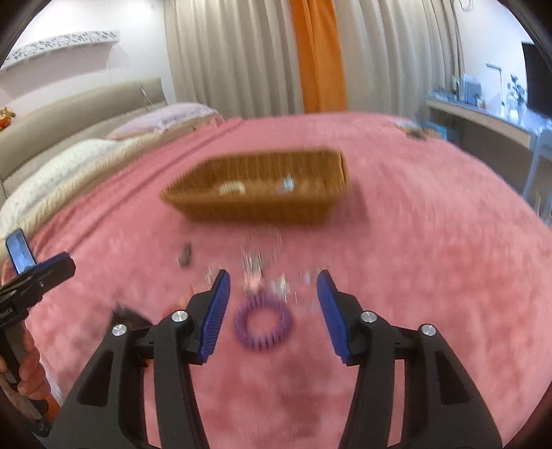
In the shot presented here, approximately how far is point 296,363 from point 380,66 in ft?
7.376

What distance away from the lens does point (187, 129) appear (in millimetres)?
1095

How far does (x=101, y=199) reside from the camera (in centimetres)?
51.4

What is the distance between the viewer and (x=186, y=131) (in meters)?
1.092

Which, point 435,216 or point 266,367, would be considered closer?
point 266,367

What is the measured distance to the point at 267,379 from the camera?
135 mm

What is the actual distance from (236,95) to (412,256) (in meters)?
2.188

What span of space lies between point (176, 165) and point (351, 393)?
77.0cm

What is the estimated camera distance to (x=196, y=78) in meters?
1.783

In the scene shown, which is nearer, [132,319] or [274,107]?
[132,319]

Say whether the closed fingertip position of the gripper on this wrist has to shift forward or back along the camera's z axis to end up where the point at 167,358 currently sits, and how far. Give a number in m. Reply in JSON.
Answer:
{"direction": "back", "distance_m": 0.077}

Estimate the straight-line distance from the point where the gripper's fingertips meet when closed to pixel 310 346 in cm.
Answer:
7.5

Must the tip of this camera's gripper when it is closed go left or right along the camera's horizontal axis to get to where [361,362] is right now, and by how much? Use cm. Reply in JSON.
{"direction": "right", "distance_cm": 3.0}

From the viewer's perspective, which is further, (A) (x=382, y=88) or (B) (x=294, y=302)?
(A) (x=382, y=88)

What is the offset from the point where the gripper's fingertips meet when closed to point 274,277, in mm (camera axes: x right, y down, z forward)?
(-2, 20, 96)

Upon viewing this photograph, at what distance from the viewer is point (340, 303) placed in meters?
0.092

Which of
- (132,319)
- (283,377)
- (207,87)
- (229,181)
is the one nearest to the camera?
(283,377)

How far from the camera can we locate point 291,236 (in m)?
0.279

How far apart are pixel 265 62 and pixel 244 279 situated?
82.53 inches

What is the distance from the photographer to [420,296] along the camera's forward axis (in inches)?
6.60

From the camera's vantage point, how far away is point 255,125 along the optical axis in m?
1.123

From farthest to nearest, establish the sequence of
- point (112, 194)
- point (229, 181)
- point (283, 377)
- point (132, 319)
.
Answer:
point (112, 194), point (229, 181), point (132, 319), point (283, 377)

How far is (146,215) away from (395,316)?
465 mm

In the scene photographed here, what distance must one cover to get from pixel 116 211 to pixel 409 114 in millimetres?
2325

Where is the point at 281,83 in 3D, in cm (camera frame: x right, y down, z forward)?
(6.1, -132.7, 168.1)

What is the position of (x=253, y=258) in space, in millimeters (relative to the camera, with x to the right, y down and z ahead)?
(-26, 40, 254)

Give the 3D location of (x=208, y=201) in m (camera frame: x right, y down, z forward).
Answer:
(-0.087, -0.031, 0.269)
